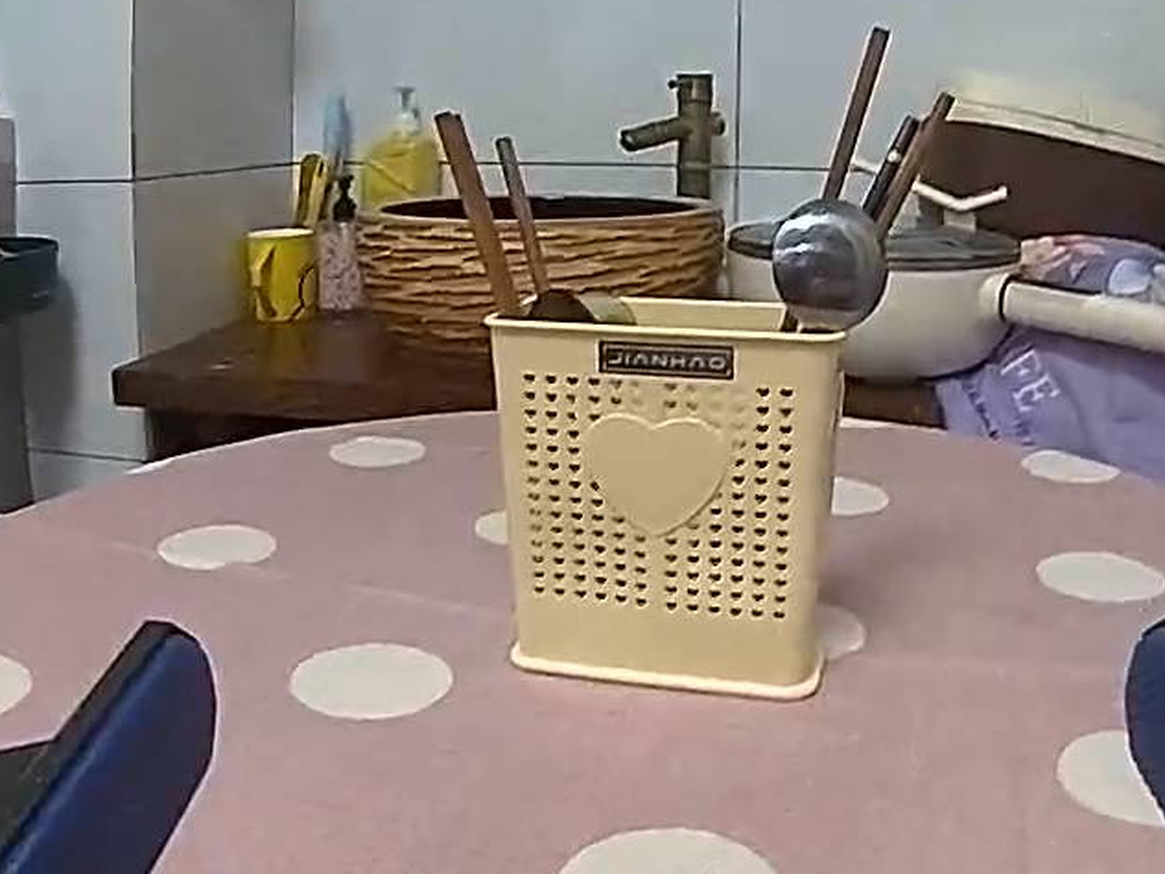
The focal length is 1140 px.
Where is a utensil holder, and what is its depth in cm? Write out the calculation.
Pixel: (662, 447)
Edges: (508, 485), (828, 505)
Size in pixels = sqrt((828 - 508)^2 + (505 - 485)^2) = 321 px
Physical size ≈ 13.0 cm
Depth = focal length * physical size / size in pixels = 1140 * 13.0 / 321 = 46.2 cm
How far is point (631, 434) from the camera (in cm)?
44.2
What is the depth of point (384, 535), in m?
0.630
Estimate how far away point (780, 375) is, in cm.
42.5
